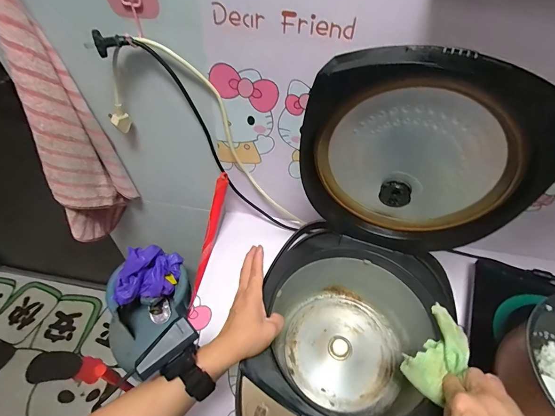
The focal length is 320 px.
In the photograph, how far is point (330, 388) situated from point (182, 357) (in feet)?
0.792

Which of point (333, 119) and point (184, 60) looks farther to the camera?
point (184, 60)

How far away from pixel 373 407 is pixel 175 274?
50.4 centimetres

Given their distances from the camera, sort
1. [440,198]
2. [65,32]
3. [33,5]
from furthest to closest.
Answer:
1. [65,32]
2. [33,5]
3. [440,198]

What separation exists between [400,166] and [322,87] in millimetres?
150

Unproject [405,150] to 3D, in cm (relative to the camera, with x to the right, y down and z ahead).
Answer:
(15.4, -6.8, 38.9)

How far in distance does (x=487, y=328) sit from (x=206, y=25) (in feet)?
2.111

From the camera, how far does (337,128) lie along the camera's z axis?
39.1 centimetres

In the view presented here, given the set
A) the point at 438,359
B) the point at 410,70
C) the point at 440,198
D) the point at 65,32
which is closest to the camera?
the point at 410,70

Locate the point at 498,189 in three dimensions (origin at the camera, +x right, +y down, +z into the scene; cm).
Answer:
(25.5, -2.0, 37.0)

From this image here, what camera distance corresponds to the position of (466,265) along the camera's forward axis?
2.161 feet

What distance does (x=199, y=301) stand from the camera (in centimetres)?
59.0

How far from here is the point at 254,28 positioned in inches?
17.61

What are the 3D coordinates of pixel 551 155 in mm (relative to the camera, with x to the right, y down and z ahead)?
(259, -49, 306)

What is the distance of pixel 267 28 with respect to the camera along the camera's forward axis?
17.48 inches

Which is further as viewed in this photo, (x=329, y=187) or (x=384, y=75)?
(x=329, y=187)

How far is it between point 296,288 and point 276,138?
10.31 inches

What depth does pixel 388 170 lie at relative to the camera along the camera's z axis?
0.418 metres

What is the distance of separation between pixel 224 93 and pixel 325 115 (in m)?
0.219

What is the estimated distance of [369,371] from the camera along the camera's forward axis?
0.474m

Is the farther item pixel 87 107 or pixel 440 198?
pixel 87 107

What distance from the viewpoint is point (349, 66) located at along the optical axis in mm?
312

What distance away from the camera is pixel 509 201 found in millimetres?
363
